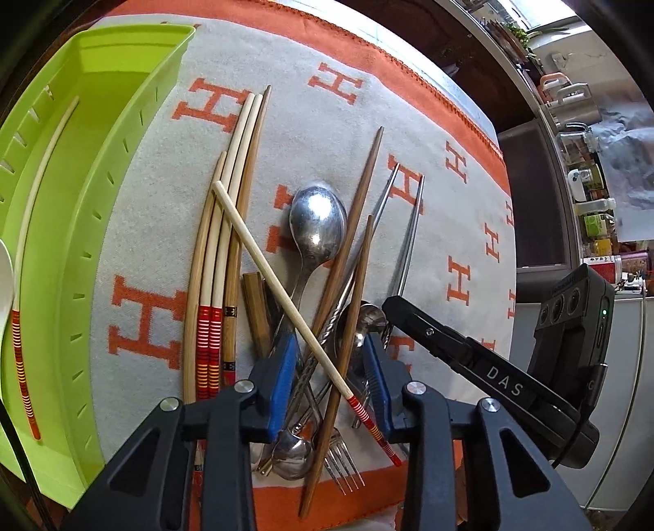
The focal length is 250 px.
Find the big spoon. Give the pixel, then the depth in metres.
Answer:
[317,225], 0.154 metres

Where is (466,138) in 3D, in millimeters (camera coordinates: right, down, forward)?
(205, -189, 295)

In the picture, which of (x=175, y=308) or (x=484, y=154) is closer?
(x=175, y=308)

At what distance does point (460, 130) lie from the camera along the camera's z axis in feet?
0.948

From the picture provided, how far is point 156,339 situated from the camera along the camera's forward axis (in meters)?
0.110

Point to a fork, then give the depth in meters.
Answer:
[342, 466], 0.150 meters

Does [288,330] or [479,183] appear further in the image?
[479,183]

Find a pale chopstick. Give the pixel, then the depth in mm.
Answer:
(284, 297), 134 mm

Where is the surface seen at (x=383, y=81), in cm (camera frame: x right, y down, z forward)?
(6.3, -20.5, 22.0)

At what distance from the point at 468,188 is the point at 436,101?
0.134 metres

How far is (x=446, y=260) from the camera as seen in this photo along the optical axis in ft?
0.745

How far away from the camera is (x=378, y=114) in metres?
0.207

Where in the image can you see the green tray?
[78,254]

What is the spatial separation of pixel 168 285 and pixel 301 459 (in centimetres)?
14.0

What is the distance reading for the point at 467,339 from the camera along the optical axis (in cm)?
11.3

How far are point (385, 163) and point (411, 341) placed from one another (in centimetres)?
15.3

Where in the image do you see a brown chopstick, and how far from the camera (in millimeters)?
(348, 343), 149 millimeters

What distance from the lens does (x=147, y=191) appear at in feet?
0.376

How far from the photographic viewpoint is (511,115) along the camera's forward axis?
634 mm

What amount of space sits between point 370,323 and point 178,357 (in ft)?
0.400

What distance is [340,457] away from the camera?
15.1cm

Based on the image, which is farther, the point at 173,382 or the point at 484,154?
the point at 484,154
